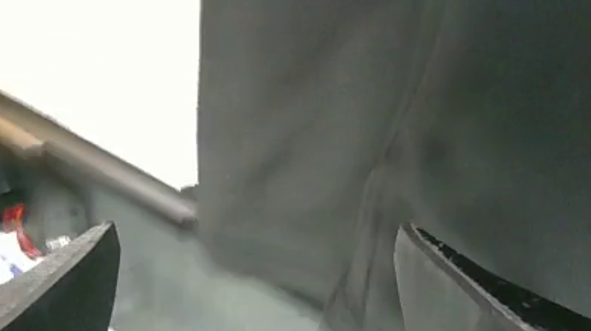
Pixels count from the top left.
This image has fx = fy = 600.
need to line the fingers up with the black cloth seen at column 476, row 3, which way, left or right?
Right
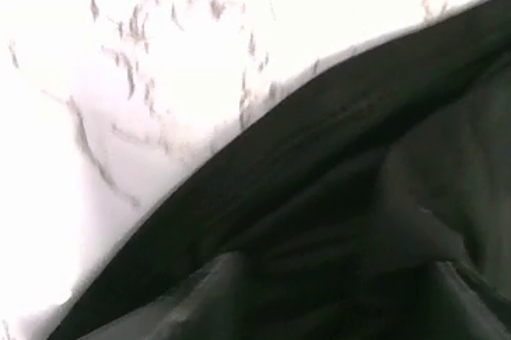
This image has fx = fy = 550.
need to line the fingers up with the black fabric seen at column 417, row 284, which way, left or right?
Right
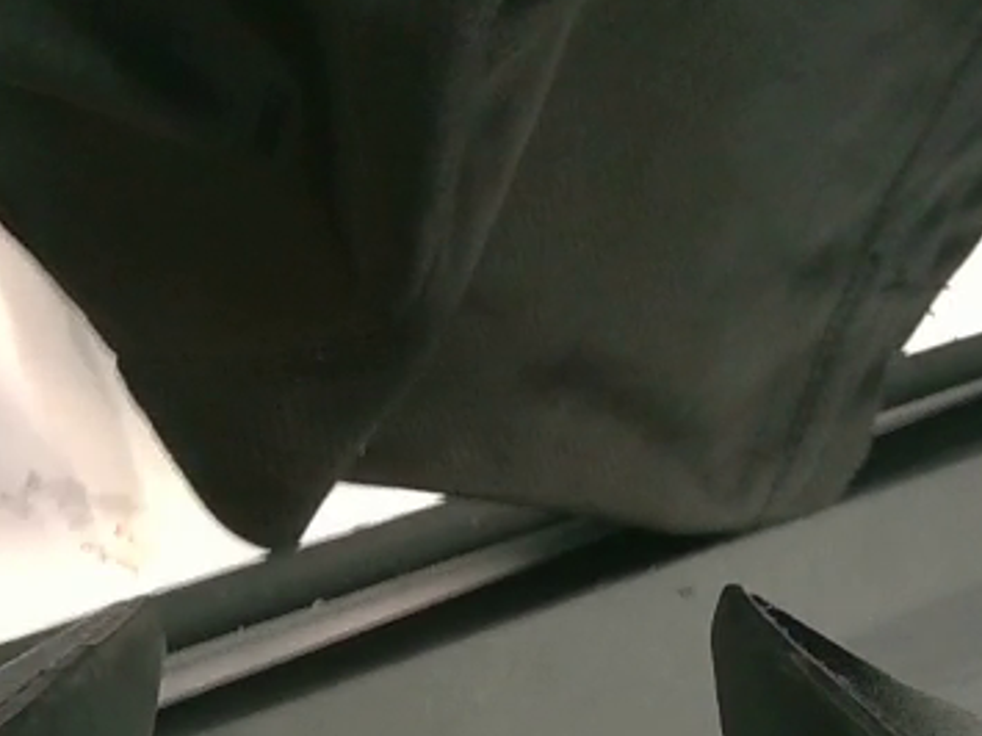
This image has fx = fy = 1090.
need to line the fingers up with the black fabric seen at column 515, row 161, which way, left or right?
Right
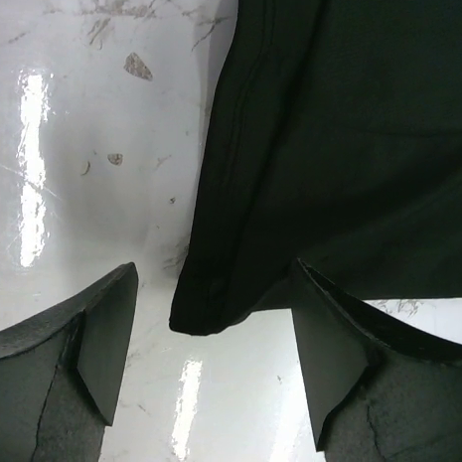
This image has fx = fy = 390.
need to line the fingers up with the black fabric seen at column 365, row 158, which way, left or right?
Right
